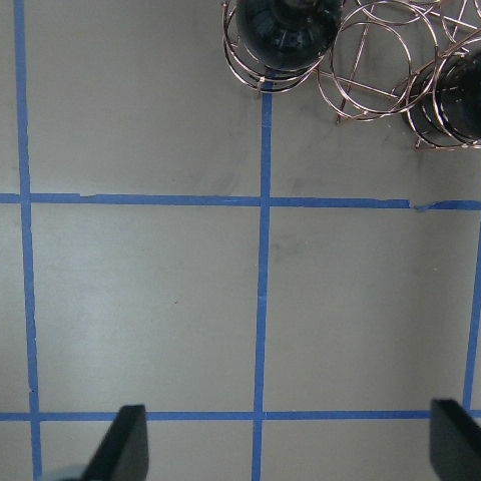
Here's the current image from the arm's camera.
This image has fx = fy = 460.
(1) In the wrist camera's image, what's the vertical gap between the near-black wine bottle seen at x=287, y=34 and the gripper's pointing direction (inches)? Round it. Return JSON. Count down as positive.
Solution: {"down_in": -7}
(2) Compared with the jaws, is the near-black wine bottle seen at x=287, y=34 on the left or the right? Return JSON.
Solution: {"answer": "right"}
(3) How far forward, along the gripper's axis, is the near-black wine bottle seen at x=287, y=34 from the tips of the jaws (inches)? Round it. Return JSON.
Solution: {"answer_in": 6}
